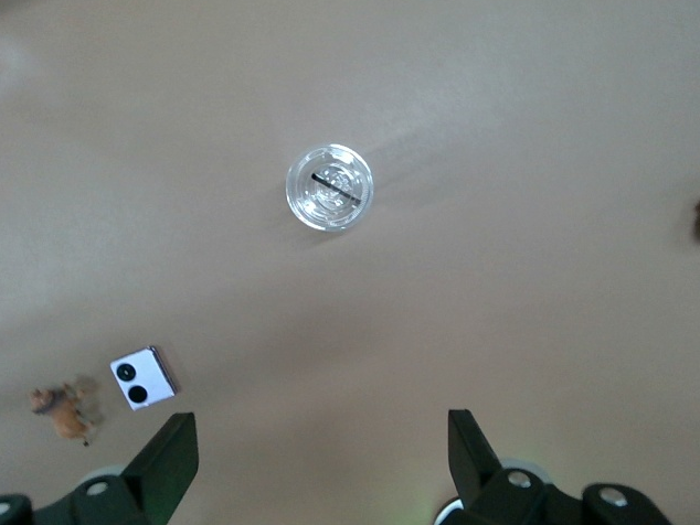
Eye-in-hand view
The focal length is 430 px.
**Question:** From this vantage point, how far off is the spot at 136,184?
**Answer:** Around 24.7 in.

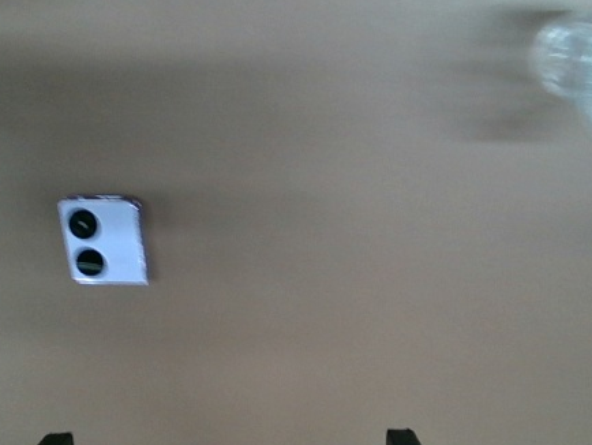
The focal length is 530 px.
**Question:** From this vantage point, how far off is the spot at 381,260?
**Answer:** Around 19.2 in.

